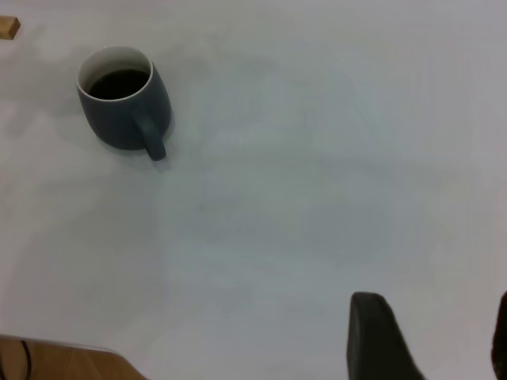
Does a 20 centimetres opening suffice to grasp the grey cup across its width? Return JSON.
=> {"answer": true}
